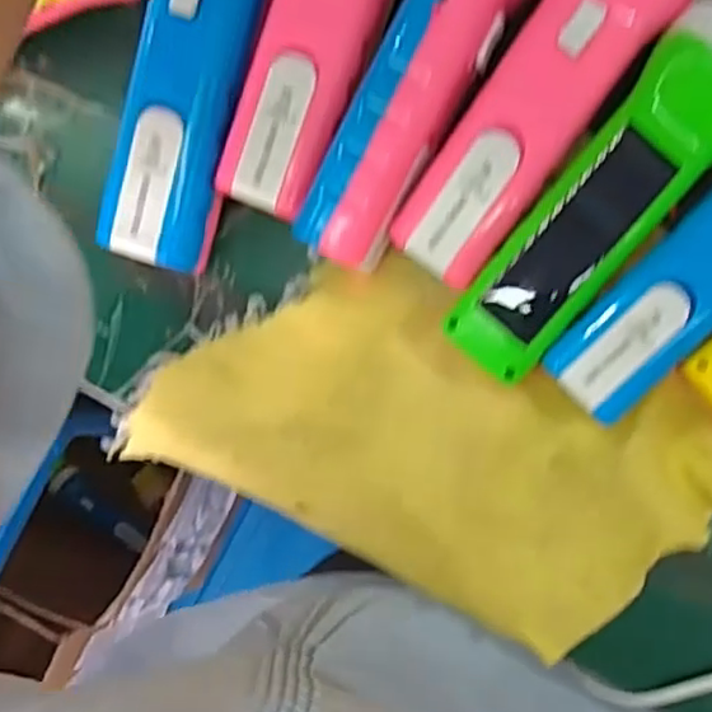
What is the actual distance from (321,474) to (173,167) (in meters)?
0.142

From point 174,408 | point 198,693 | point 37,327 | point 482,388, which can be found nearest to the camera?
point 198,693

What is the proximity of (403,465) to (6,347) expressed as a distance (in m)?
0.163

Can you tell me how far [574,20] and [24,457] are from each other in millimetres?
249

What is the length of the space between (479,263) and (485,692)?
246mm

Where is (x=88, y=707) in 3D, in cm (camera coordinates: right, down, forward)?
(-6.3, 8.6, 18.6)

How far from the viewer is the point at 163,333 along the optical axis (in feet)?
1.236

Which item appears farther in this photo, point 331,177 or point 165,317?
point 165,317

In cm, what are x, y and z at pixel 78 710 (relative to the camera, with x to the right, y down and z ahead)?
(-6.5, 8.5, 18.4)

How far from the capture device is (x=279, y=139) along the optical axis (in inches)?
13.02

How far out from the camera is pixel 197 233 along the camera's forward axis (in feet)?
1.145

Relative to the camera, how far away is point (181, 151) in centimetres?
34.0

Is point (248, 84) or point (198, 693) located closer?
point (198, 693)

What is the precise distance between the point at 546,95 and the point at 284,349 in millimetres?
154

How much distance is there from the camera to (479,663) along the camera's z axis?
0.402 m

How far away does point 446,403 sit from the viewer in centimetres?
33.4

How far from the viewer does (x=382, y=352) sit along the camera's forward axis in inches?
13.54

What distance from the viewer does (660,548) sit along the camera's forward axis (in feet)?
0.991

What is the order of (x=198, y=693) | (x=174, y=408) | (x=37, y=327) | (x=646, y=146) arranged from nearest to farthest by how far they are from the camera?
(x=198, y=693)
(x=37, y=327)
(x=646, y=146)
(x=174, y=408)

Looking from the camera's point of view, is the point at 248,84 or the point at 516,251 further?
the point at 248,84

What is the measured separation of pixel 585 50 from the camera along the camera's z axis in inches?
11.62

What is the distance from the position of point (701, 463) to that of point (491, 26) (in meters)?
0.201

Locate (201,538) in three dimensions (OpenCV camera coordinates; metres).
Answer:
(-0.186, 0.236, 0.974)
